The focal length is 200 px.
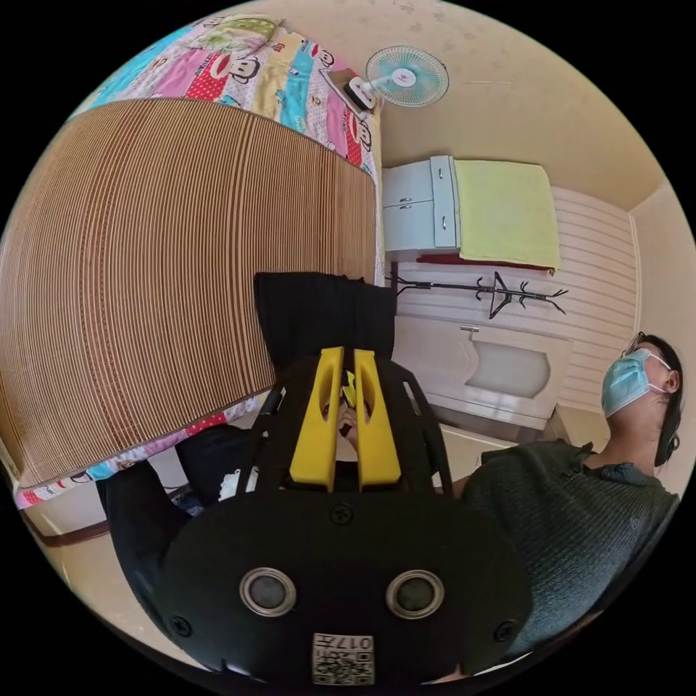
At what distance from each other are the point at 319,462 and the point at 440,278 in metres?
1.868

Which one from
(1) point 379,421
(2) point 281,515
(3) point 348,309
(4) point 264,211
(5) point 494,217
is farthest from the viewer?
(5) point 494,217

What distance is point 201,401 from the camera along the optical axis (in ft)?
1.065

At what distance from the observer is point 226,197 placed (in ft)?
0.920

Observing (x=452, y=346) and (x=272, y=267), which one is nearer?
(x=272, y=267)

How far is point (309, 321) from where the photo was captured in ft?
1.621

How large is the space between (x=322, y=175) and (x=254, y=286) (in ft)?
1.280

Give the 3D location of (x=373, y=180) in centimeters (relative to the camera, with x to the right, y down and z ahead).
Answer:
(9.1, -67.0, 61.1)

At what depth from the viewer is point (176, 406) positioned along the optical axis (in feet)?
0.928

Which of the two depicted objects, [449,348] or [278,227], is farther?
[449,348]

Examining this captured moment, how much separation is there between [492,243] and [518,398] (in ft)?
4.354

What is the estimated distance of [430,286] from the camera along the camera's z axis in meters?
1.554

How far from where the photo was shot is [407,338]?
1.986 m

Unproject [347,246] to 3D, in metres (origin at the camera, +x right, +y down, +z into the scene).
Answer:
(-0.007, -0.336, 0.585)

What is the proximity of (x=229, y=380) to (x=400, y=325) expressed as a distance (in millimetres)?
1822

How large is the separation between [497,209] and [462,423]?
1.846m

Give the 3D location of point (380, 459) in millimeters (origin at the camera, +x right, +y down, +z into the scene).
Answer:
(11, 37, 66)

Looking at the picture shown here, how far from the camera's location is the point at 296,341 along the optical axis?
18.73 inches

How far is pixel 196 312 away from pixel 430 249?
4.764 ft

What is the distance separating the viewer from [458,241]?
44.99 inches

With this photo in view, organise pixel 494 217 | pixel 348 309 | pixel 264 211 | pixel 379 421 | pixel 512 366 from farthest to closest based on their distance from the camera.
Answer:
pixel 512 366
pixel 494 217
pixel 348 309
pixel 264 211
pixel 379 421

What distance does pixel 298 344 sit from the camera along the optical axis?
48.2 cm
